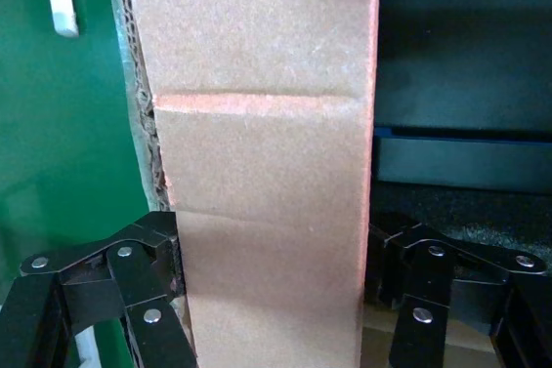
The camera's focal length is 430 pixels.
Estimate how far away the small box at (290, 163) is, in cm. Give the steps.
Real size ~ 5.8 cm
Edge pixels: (164, 172), (369, 158)
Size in pixels = sqrt((369 - 164)**2 + (172 - 158)**2) = 205 px
Distance = focal length * real size / size in pixels = 430 * 5.8 / 205 = 12.2 cm
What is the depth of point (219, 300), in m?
0.137
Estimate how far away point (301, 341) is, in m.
0.133
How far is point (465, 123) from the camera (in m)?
0.356
